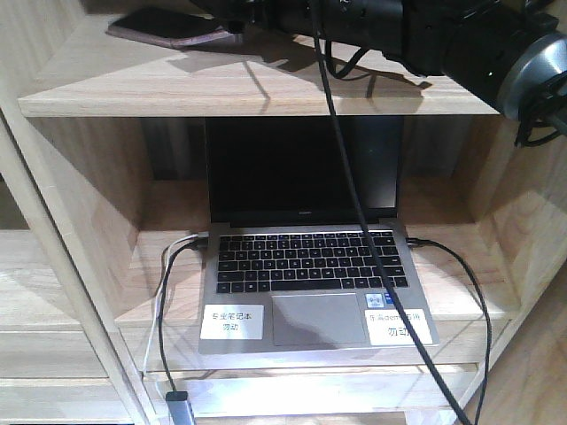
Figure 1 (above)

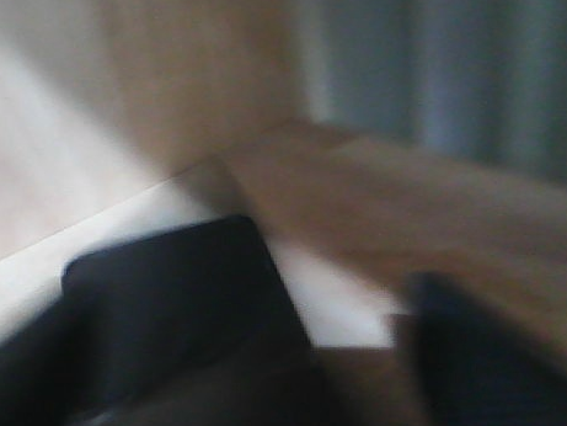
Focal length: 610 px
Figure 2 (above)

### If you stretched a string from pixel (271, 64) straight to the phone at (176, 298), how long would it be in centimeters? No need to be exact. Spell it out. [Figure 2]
Sixteen centimetres

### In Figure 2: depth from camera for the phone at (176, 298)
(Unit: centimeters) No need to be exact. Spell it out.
Twenty-two centimetres

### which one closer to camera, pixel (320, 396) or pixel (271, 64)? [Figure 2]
Pixel (320, 396)

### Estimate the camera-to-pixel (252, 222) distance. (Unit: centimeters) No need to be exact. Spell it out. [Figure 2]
Twenty-six centimetres

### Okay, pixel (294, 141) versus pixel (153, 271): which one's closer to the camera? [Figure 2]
Pixel (153, 271)

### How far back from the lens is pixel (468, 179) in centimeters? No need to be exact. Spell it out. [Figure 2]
Twenty-eight centimetres

